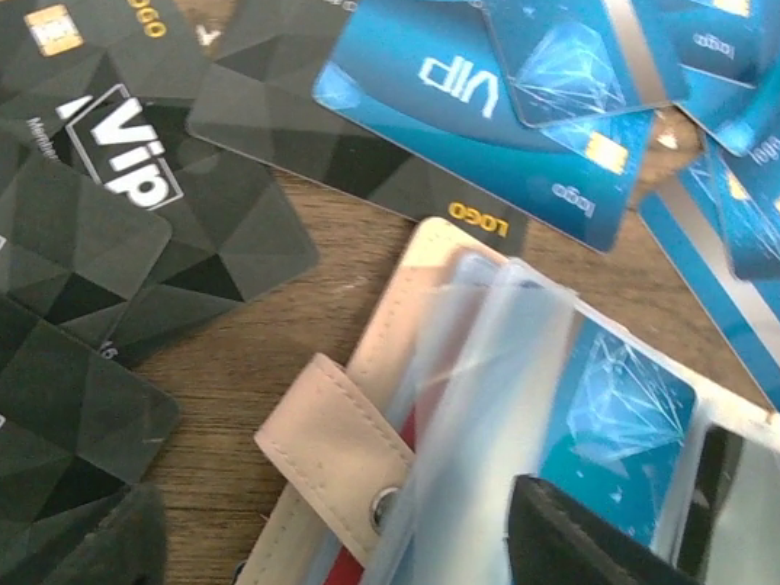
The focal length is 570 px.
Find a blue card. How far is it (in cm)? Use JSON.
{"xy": [426, 89], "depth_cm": 14.2}
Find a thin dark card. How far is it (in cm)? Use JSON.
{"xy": [87, 64], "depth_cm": 12.7}
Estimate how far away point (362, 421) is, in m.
0.11
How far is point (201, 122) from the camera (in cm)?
13.0
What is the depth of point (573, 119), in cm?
14.9
